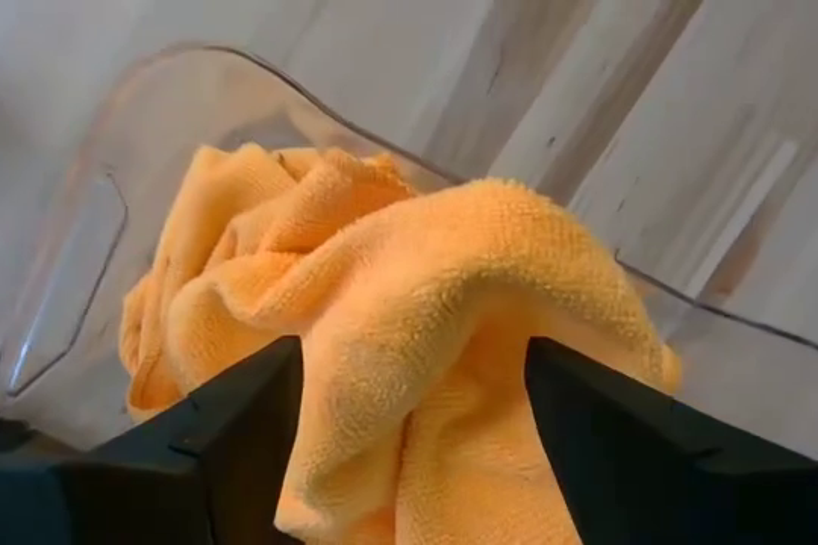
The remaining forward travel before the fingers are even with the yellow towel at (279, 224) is 64 millimetres.
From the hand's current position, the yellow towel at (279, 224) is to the left.
